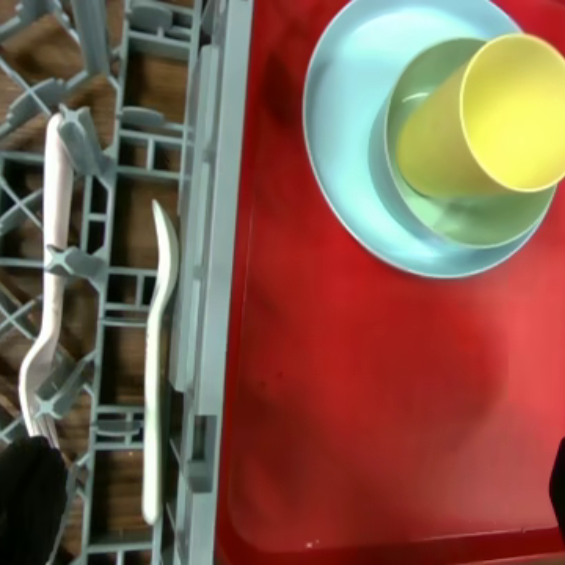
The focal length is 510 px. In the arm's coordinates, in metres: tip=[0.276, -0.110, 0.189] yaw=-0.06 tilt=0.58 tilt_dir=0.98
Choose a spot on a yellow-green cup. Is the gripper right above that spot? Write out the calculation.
Yellow-green cup: pixel (490, 140)
Where the gripper would land: (220, 381)
Gap right in the image ≈ 0.156 m
Gap up in the image ≈ 0.122 m
Image right, in the arm's axes = (cos(yaw), sin(yaw)) = (cos(-0.06), sin(-0.06)) = (0.998, -0.060)
Image up, in the arm's axes = (-sin(yaw), cos(yaw)) = (0.060, 0.998)
Move = gap right × image right + gap up × image up = 0.156 × (0.998, -0.060) + 0.122 × (0.060, 0.998) = (0.163, 0.112) m
Target = tip + move = (0.276, -0.110) + (0.163, 0.112) = (0.439, 0.002) m
Distance to move = √(0.163² + 0.112²) = 0.198 m
Lined up (within 0.02 m)? 0.198 ≥ 0.02, so no
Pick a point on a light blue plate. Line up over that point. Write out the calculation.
Light blue plate: pixel (382, 30)
Where the gripper would land: (220, 381)
Gap right in the image ≈ 0.109 m
Gap up in the image ≈ 0.198 m
Image right, in the arm's axes = (cos(yaw), sin(yaw)) = (cos(-0.06), sin(-0.06)) = (0.998, -0.060)
Image up, in the arm's axes = (-sin(yaw), cos(yaw)) = (0.060, 0.998)
Move = gap right × image right + gap up × image up = 0.109 × (0.998, -0.060) + 0.198 × (0.060, 0.998) = (0.121, 0.191) m
Target = tip + move = (0.276, -0.110) + (0.121, 0.191) = (0.397, 0.081) m
Distance to move = √(0.121² + 0.191²) = 0.226 m
Lined up to begin with (within 0.02 m)? 0.226 ≥ 0.02, so no
